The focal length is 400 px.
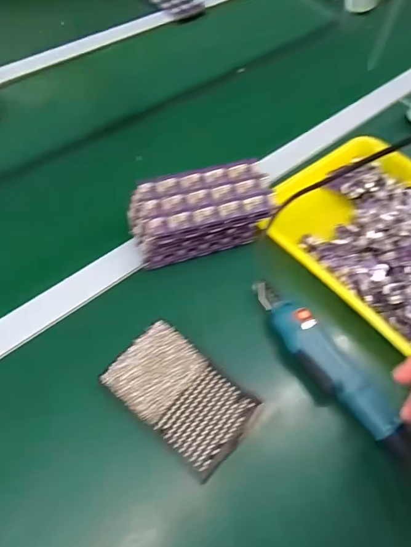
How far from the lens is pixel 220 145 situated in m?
1.095

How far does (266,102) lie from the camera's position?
1.021 metres

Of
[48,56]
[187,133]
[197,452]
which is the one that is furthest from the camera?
[187,133]

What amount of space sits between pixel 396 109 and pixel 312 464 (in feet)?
1.864

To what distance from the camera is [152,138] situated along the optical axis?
1082 millimetres

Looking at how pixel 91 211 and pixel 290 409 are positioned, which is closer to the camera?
pixel 290 409

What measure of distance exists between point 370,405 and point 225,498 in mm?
227

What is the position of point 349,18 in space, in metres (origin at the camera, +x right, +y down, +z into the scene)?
(0.311, -0.552, 0.862)

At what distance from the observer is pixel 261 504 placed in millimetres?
478

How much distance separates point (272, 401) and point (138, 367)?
0.710ft

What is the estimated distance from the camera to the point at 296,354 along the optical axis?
401 mm

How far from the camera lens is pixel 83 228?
1045 millimetres

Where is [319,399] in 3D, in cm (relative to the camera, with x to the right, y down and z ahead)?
(11.6, 12.9, 40.7)

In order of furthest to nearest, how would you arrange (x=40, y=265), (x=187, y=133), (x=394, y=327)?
(x=187, y=133), (x=40, y=265), (x=394, y=327)

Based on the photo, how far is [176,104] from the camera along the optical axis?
107.4cm

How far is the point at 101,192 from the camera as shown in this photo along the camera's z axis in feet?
3.476

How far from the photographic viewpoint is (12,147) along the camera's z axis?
89.7 centimetres

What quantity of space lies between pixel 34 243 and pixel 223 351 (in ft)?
2.047

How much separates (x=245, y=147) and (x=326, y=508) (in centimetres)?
87.8

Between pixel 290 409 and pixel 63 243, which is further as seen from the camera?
pixel 63 243

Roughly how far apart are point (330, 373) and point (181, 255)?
0.697ft

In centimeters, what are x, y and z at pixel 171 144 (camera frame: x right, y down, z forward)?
(-9.2, -35.4, 109.5)
